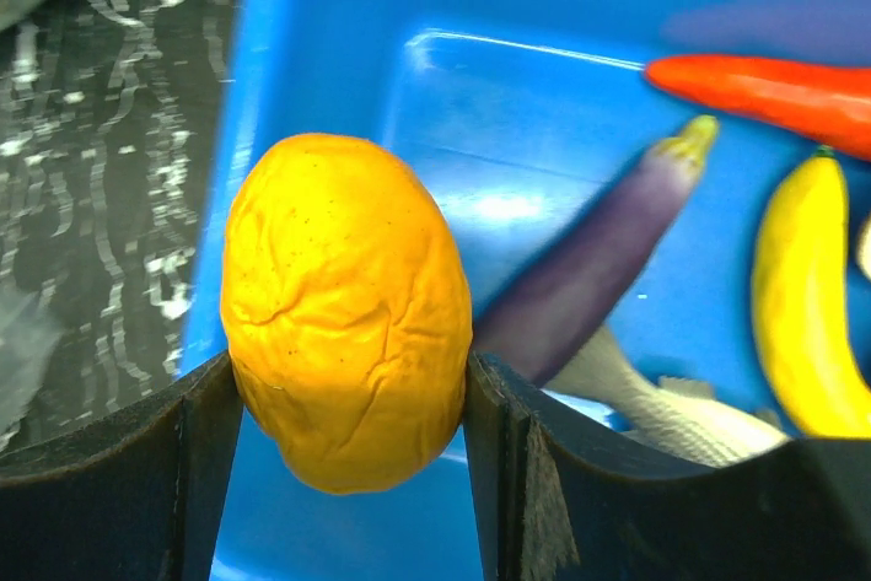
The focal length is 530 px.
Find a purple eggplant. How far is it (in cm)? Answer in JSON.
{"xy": [547, 312], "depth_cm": 25.7}
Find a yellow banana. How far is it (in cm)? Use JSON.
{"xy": [833, 405], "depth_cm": 25.1}
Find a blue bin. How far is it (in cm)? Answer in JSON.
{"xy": [493, 86], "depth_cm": 29.2}
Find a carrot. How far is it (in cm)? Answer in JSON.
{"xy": [837, 105], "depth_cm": 24.4}
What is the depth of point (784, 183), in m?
0.27
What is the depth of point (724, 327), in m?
0.29
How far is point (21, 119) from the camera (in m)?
0.34
